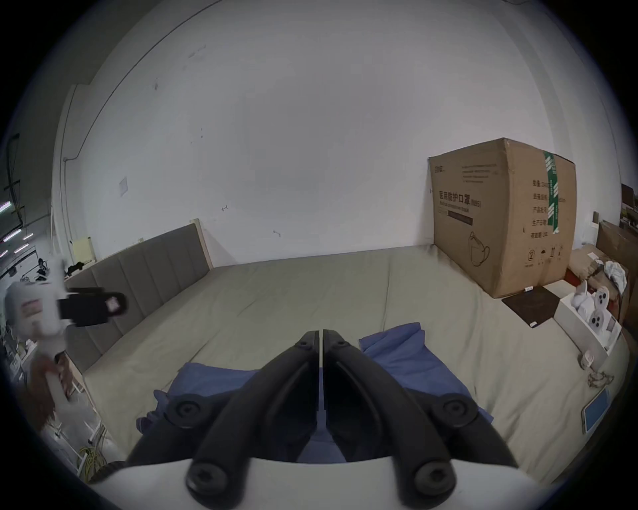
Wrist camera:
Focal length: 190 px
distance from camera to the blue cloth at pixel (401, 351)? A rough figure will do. 0.36 metres
